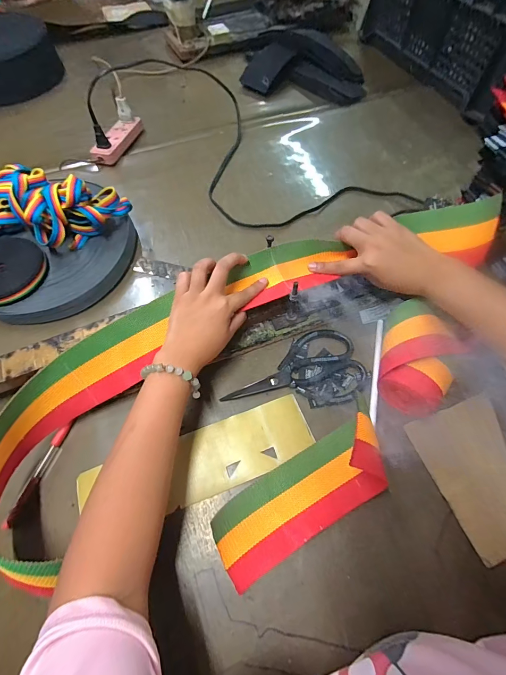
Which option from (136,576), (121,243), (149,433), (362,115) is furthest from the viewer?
(362,115)

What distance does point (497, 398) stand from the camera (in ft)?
1.297

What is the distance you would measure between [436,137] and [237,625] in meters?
0.887

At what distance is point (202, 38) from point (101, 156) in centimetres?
50.5

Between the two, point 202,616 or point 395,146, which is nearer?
point 202,616

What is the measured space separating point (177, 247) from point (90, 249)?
12.9 centimetres

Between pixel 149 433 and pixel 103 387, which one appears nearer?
pixel 149 433

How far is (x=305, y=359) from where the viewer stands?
1.447ft

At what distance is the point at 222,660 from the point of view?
30.6 cm

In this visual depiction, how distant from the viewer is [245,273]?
423 mm

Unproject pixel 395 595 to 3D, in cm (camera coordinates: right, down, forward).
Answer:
(14.5, 26.2, 32.9)

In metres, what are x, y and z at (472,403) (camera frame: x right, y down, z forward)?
(0.275, 0.083, 0.405)

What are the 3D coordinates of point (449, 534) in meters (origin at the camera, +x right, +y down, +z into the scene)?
(0.216, 0.216, 0.355)

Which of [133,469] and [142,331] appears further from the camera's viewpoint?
[142,331]

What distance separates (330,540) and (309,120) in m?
0.789

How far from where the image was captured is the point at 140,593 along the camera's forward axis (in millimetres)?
255

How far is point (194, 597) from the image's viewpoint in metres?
0.329

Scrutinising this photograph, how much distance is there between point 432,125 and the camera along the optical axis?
70.0cm

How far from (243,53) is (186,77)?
15.9cm

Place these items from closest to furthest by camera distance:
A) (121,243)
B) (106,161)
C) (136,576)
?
1. (136,576)
2. (121,243)
3. (106,161)

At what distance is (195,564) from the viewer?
341mm

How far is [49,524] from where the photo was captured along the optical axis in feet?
1.164
